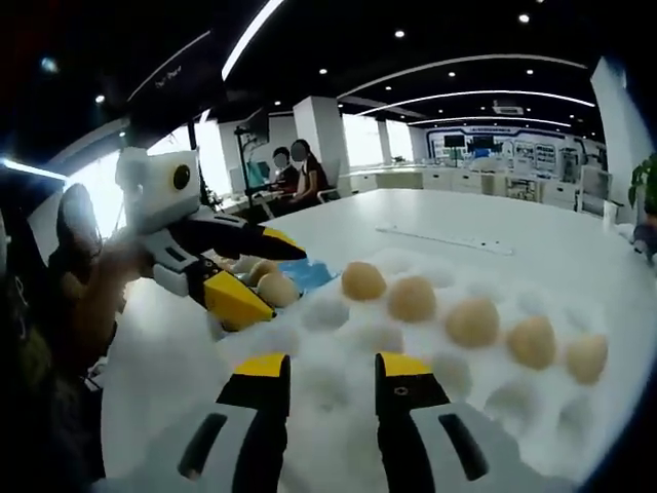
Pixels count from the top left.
Who's farther from the camera here, the surface at column 307, row 106 or the surface at column 379, row 116? The surface at column 379, row 116.
For this image, is the surface at column 494, row 358 less than 23 cm away from the camera? Yes.
is the camera less than 200 cm away from the surface at column 288, row 219 Yes.
Estimate the distance from the camera to the surface at column 219, row 307. Measure in centimeters. Approx. 12.2 cm.
For the log: distance between the surface at column 219, row 307 and the surface at column 209, row 217? Measure in centimeters. Approx. 11.4 cm.
